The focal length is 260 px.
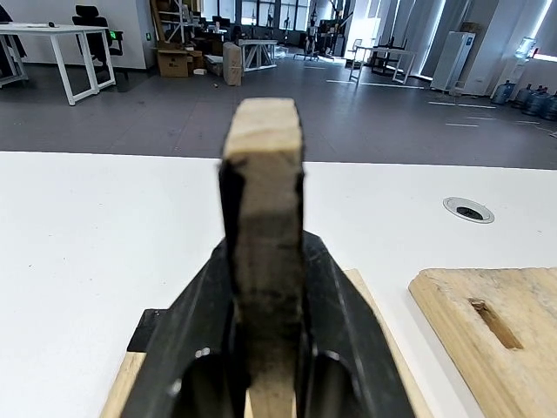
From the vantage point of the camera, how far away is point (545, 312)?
0.185 metres

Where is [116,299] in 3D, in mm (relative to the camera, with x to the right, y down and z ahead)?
(-119, 56, 194)

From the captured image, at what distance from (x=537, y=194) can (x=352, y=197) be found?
1.007ft

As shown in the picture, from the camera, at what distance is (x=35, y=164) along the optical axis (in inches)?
12.98

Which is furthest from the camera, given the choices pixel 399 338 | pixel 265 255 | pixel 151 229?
pixel 151 229

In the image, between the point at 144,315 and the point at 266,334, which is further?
the point at 144,315

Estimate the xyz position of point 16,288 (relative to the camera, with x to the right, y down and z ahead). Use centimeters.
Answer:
(-19.3, 4.8, 19.2)

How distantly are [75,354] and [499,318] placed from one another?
0.901 feet

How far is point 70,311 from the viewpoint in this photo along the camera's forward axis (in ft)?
0.598

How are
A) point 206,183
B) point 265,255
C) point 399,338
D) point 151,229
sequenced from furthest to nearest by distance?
point 206,183
point 151,229
point 399,338
point 265,255

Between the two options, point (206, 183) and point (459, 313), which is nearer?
point (459, 313)

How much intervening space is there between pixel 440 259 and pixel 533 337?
0.103m

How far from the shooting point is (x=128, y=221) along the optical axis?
263 mm

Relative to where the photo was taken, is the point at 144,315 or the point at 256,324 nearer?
the point at 256,324

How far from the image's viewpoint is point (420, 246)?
274mm

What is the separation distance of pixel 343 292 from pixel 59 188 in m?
0.352

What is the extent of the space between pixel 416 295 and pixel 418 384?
0.224ft

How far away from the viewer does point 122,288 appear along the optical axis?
0.201m

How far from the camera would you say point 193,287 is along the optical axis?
66 mm

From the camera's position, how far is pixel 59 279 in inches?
7.94

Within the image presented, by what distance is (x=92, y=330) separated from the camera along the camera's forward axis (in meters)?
0.174

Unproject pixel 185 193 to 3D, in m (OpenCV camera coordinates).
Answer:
(-0.110, -0.035, 0.311)

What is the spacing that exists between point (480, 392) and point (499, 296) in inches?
2.96
